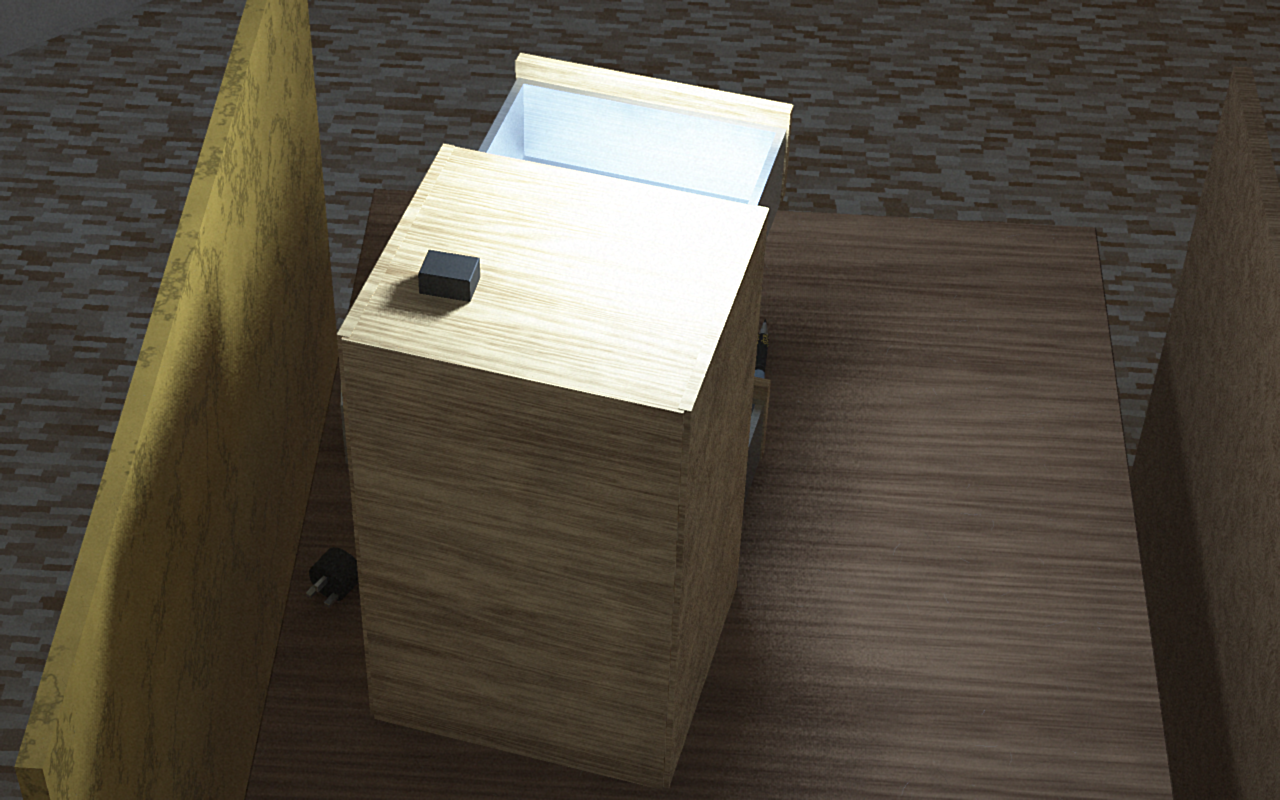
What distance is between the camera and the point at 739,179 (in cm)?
212.5

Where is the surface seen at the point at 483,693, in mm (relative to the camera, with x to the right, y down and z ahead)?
(-141, 264, 2085)

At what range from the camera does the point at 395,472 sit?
6.273 ft

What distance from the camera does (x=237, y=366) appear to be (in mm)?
2266

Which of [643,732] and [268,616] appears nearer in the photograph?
[643,732]

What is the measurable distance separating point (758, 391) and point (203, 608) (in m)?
0.59

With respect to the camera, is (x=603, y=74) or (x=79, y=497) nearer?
(x=603, y=74)

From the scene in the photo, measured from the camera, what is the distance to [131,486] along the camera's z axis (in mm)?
1855

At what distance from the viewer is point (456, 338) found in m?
1.82

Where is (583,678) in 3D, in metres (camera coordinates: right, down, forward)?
(-0.050, 0.244, 2.030)

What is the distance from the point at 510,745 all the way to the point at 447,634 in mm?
150

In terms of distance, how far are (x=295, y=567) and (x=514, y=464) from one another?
50.1cm

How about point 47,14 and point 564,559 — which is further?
point 47,14

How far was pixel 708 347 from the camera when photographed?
1.82 m

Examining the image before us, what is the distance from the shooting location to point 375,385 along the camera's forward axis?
184.7 centimetres

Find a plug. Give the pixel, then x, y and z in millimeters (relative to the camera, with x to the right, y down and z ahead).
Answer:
[333,575], at (-295, 169, 2231)

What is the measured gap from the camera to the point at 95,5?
4.45 m

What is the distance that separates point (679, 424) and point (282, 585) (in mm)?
941
